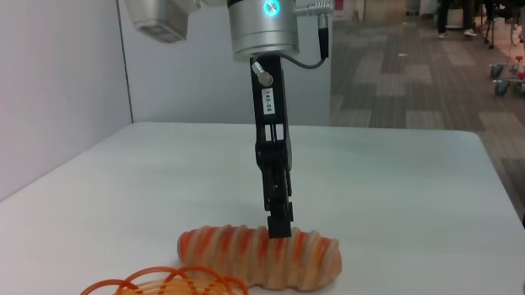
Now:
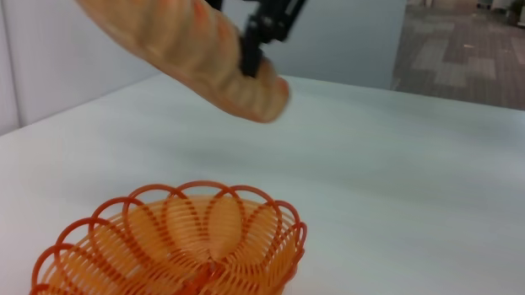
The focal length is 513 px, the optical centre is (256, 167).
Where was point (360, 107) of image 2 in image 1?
[302, 148]
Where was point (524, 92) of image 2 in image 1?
[460, 93]
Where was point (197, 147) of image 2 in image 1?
[146, 218]
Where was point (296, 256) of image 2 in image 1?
out of view
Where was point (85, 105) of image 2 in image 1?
[29, 187]
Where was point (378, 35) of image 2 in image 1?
[310, 73]
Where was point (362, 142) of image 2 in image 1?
[306, 187]
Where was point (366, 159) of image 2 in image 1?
[311, 205]
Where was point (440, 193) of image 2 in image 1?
[382, 232]
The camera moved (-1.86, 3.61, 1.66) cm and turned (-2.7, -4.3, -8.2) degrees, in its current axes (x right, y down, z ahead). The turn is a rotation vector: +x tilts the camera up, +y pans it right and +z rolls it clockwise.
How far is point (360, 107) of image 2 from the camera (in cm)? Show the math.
In image 1: (302, 148)
Lens distortion: small
Without the rotation = (302, 148) rotated by (2.7, 4.3, 8.2) degrees = (345, 133)
Disparity in y = 133 - 107 = 26 px
Pixels from centre = 133 - 167 = -34 px
Depth = (focal length * move down - pixels from centre * move ahead) / disparity = (513 * 3.61 - (-34) * 1.66) / 26 = (1851.93 - (-56.44)) / 26 = 1908.37 / 26 = 73.4 cm
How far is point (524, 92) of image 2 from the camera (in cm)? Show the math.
In image 1: (460, 93)
Lens distortion: small
Without the rotation = (460, 93) rotated by (2.7, 4.3, 8.2) degrees = (518, 99)
Disparity in y = 99 - 92 = 7 px, too small to triangulate
Estimated depth: about 292.2 cm
